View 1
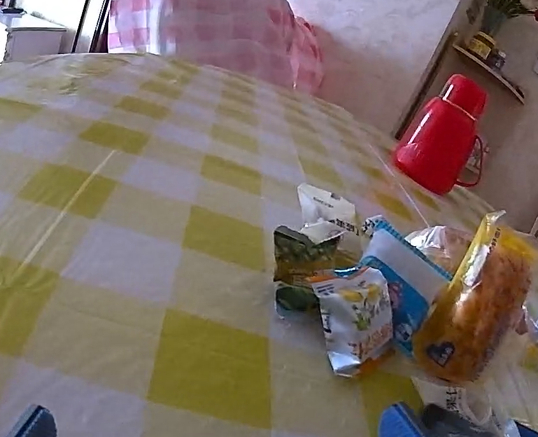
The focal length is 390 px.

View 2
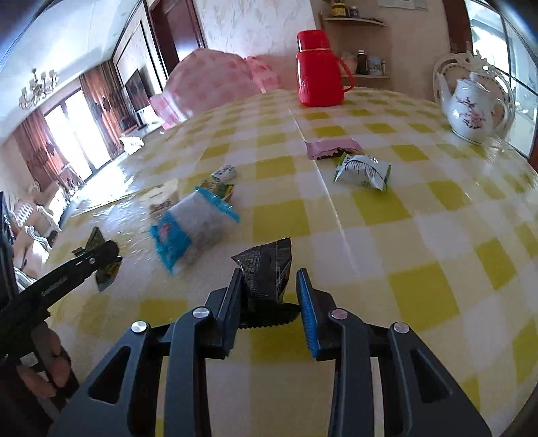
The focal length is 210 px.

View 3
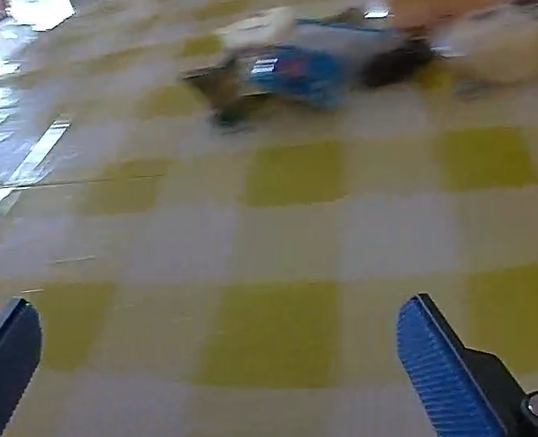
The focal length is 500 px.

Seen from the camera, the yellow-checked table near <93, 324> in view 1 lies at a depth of 16 centimeters.
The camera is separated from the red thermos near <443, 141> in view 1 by 69 centimeters.
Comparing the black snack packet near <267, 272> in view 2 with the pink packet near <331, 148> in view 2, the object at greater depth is the pink packet.
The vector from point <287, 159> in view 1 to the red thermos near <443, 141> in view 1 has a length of 39 centimeters.
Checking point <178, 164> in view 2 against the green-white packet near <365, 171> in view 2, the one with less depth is the green-white packet near <365, 171> in view 2.
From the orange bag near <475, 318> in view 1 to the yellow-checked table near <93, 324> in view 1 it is 23 centimeters.
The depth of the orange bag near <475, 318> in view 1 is 23 centimeters.
